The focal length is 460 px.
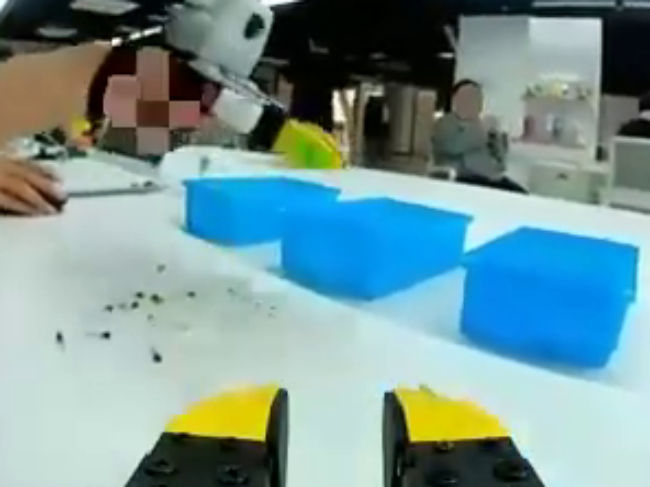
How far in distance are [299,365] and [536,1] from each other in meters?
5.111

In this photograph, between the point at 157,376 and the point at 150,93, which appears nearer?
the point at 157,376

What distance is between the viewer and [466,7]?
172.43 inches

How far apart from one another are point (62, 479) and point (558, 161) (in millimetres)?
3733

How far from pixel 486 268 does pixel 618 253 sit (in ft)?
0.572

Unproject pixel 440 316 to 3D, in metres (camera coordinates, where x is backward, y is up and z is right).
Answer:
(-0.338, -0.057, 0.086)

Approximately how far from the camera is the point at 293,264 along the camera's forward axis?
1.344 ft

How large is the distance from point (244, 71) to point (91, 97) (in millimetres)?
130

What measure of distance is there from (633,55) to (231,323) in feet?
17.306

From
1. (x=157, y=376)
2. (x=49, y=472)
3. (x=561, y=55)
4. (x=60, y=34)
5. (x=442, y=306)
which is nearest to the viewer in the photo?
(x=49, y=472)

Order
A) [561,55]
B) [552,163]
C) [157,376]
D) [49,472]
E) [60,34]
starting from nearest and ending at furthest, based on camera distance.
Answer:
[49,472] → [157,376] → [552,163] → [561,55] → [60,34]

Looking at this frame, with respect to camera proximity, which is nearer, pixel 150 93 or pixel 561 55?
pixel 150 93

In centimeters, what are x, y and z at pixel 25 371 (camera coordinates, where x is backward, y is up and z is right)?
(-20.3, -7.4, -15.7)

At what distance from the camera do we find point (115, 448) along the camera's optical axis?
0.548 feet

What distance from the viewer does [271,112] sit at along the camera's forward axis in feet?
1.021

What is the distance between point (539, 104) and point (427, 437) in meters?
4.187

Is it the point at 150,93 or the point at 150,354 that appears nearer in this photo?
the point at 150,354

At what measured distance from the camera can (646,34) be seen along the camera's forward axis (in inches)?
145.53

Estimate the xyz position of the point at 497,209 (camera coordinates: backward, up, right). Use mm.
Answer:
(-842, 59, 328)

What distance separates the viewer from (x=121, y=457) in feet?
0.533

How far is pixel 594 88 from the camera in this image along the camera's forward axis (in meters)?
3.317

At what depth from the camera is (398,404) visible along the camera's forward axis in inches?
4.00

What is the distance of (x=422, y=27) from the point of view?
4.401 meters
